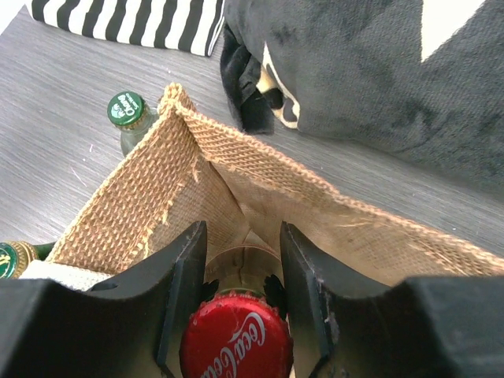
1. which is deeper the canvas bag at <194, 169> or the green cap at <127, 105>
the green cap
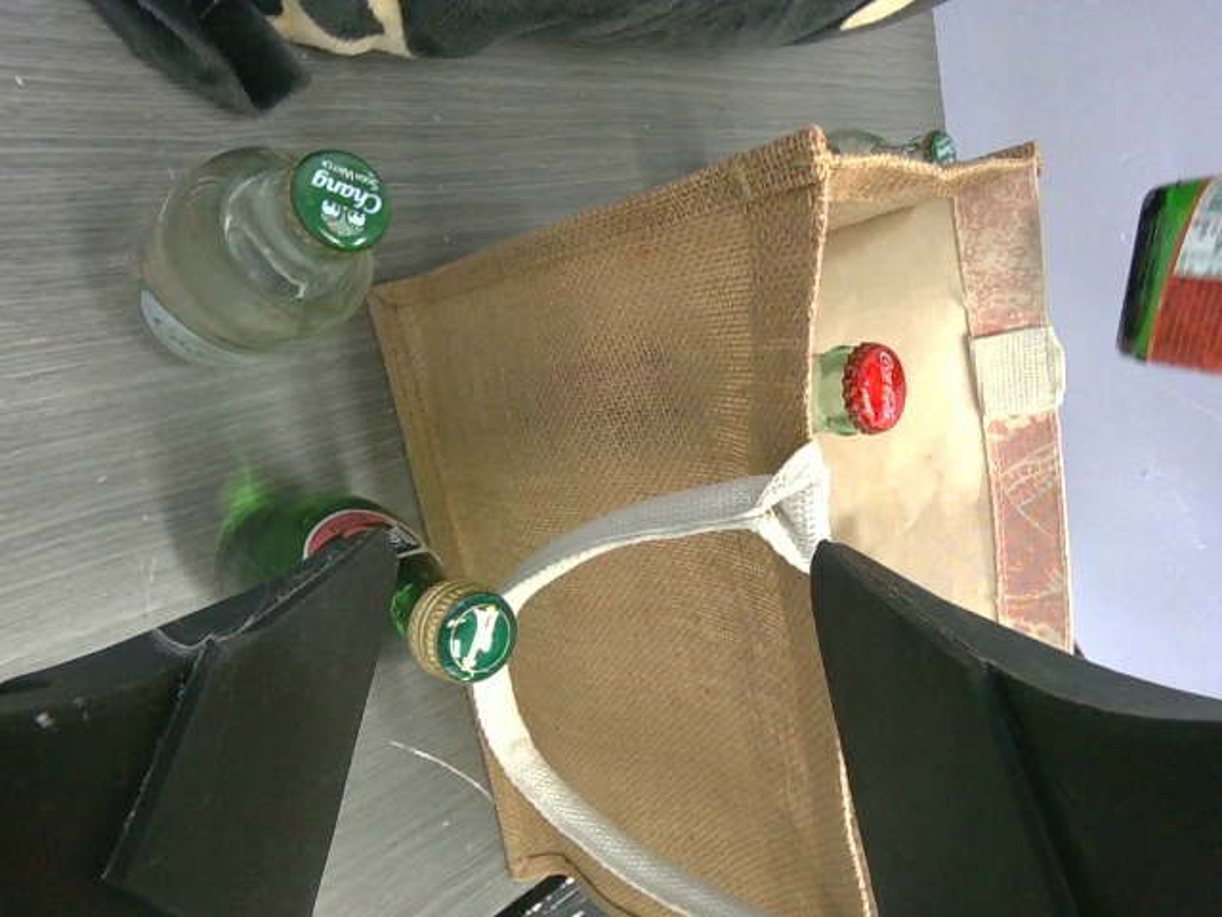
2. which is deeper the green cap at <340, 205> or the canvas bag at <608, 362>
the canvas bag
